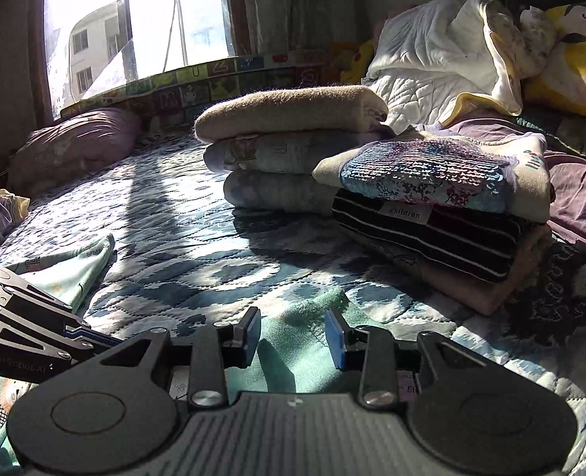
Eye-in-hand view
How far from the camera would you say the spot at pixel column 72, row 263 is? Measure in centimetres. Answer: 30.6
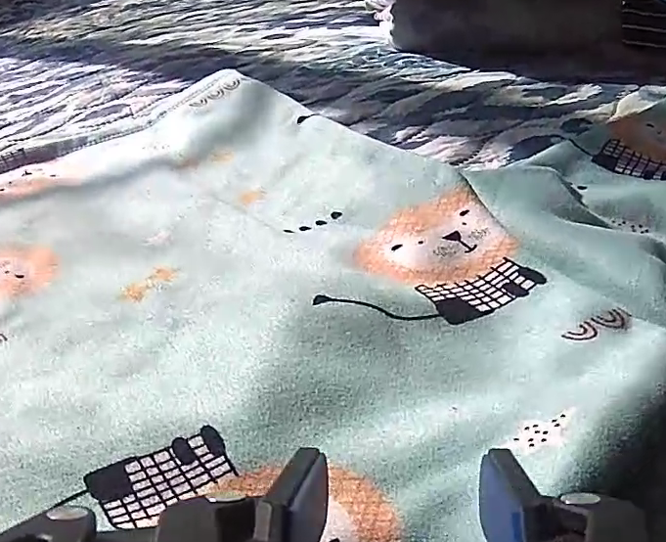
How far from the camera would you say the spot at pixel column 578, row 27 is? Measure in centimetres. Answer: 55.1
